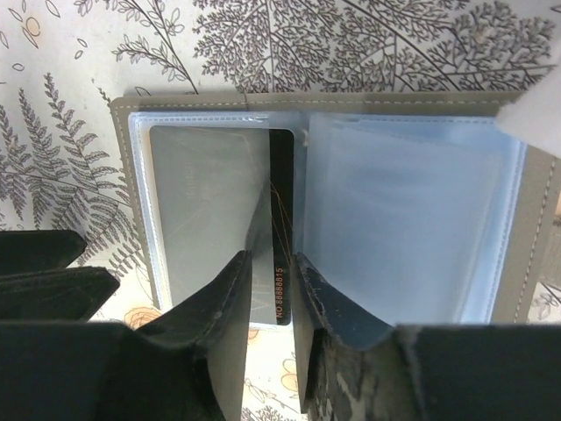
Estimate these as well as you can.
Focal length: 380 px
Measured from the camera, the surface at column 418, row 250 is 5.3 in away.
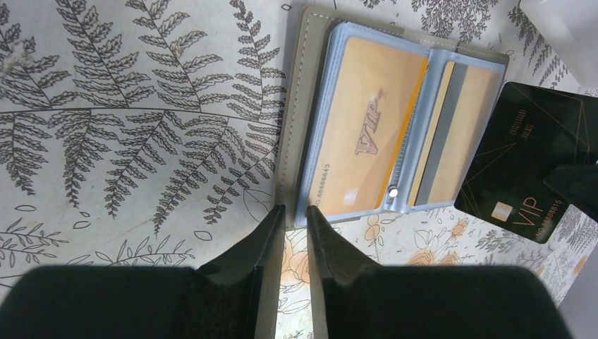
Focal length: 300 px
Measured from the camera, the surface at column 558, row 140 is 6.6 in away.
